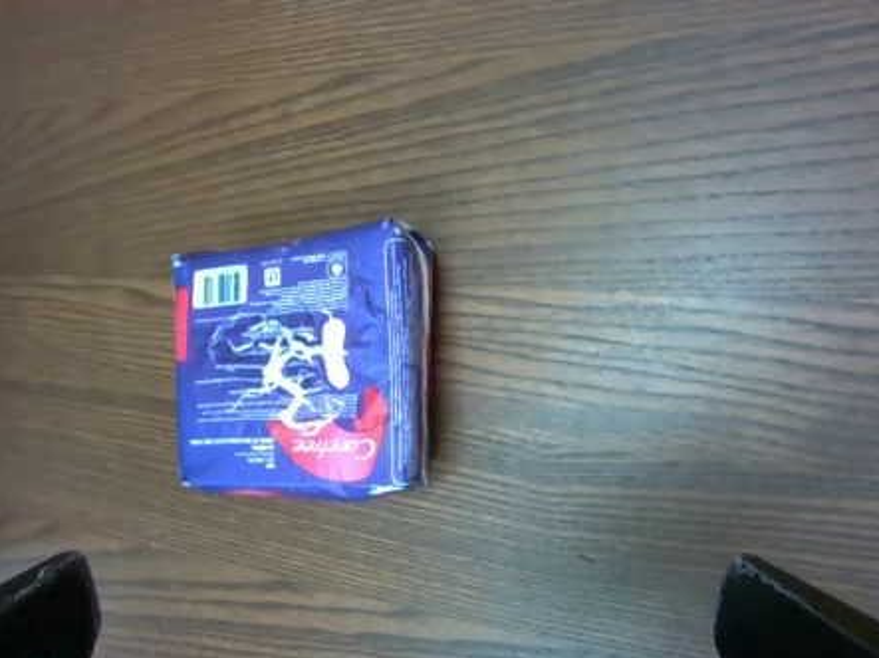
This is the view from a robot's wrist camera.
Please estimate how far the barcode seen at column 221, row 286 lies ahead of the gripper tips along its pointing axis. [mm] Approximately 227 millimeters.
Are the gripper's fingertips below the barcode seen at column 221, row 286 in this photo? Yes.
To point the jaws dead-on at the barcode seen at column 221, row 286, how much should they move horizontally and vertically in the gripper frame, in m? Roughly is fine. It's 0.09 meters left and 0.03 meters down in the gripper's frame.
